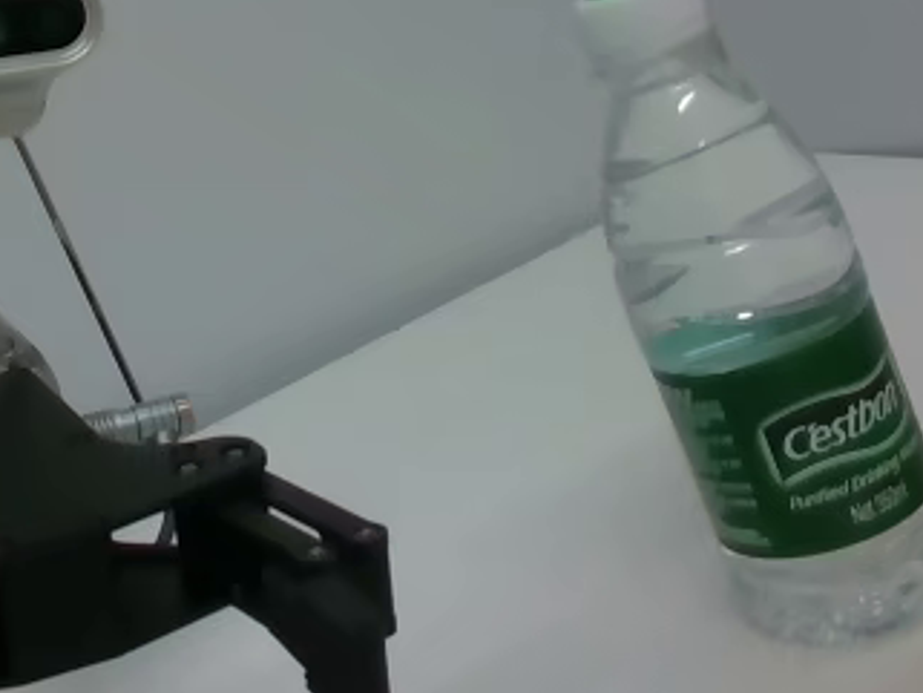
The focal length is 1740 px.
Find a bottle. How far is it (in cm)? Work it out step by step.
Pixel: (740, 271)
Edges: (641, 349), (862, 266)
Apparent span = sqrt((862 - 641)^2 + (349 - 266)^2) = 236 px
True span: about 5.8 cm
Depth = focal length * true span / apparent span = 1740 * 5.8 / 236 = 42.8 cm
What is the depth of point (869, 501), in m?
0.433
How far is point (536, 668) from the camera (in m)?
0.499
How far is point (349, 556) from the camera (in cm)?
28.9
